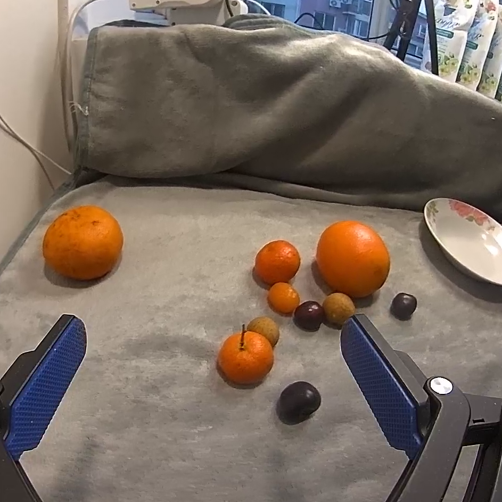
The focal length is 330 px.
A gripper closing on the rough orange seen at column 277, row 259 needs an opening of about 41 mm.
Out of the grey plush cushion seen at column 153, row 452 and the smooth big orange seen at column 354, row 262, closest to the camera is the grey plush cushion.
